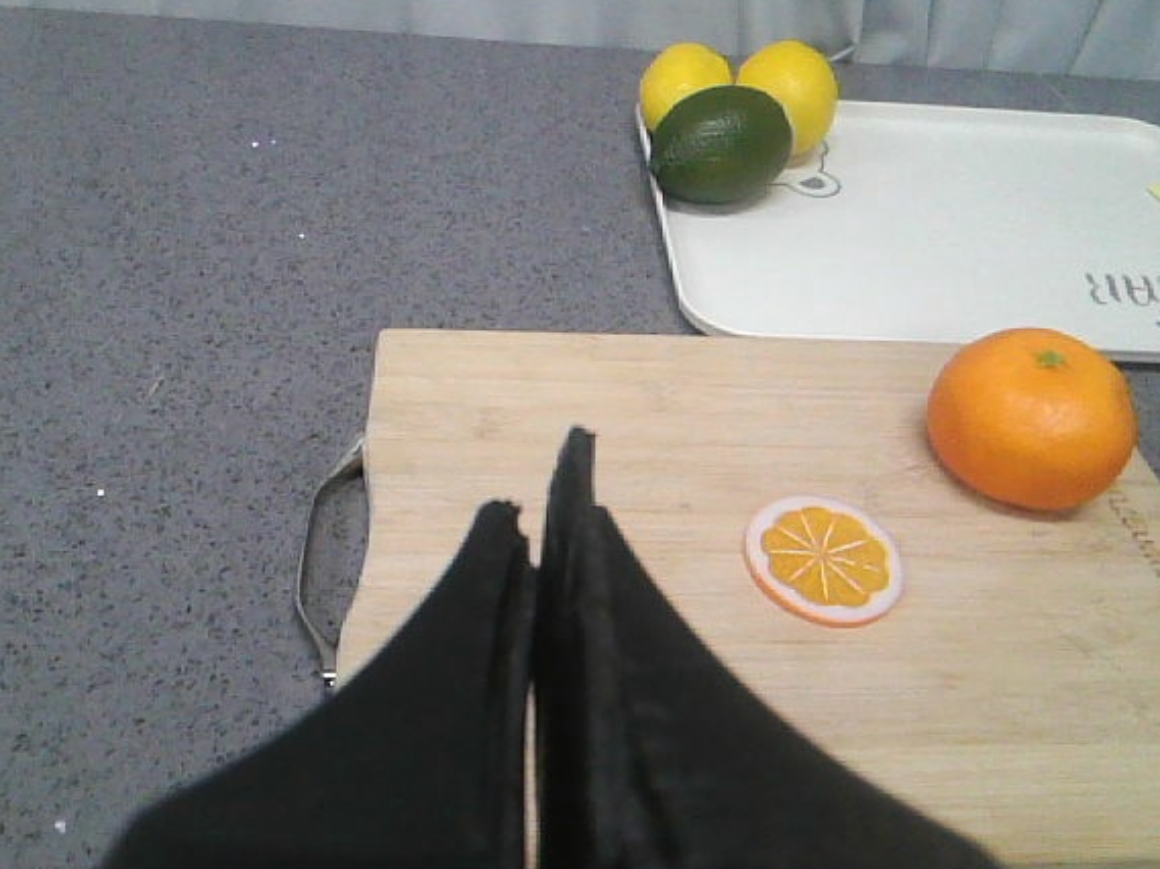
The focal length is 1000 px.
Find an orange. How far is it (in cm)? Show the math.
Location: (1030, 409)
Edge pixels: (993, 498), (1073, 337)
Apparent span = √((1073 - 993)² + (498 - 337)²) = 180 px
Physical span ≈ 7.2 cm
Distance from the camera = focal length · physical span / apparent span = 1000 · 7.2 / 180 = 40.0 cm
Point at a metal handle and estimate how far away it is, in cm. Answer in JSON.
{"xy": [351, 464], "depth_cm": 39.8}
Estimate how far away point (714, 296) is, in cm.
51.8
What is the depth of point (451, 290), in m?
0.503
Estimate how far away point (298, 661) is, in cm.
33.4
